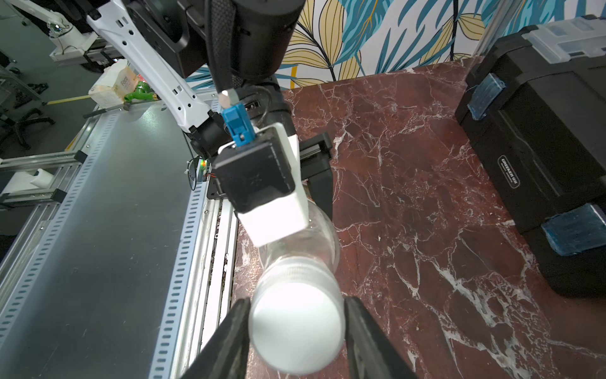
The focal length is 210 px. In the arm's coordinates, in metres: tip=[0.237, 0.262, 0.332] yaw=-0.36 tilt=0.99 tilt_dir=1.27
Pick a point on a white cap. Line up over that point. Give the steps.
White cap: pixel (295, 331)
Spot straight below the gripper: (299, 308)
Offset right in the picture: about 0.000 m
Offset up in the picture: about -0.008 m
Picture right, in the arm's axes = (cos(yaw), sin(yaw)) = (cos(-0.36), sin(-0.36)) = (0.936, -0.352)
Picture up, in the arm's axes = (-sin(yaw), cos(yaw)) = (0.352, 0.936)
Move = offset right * picture right + offset up * picture up = 0.000 * (0.936, -0.352) + (-0.008) * (0.352, 0.936) = (-0.003, -0.007) m
Target = tip + move = (0.237, 0.262) + (-0.003, -0.007) = (0.234, 0.255) m
Length of the move = sqrt((-0.003)^2 + (-0.007)^2) = 0.008 m
Lined up before moving (within 0.02 m)? 0.008 < 0.02, so yes
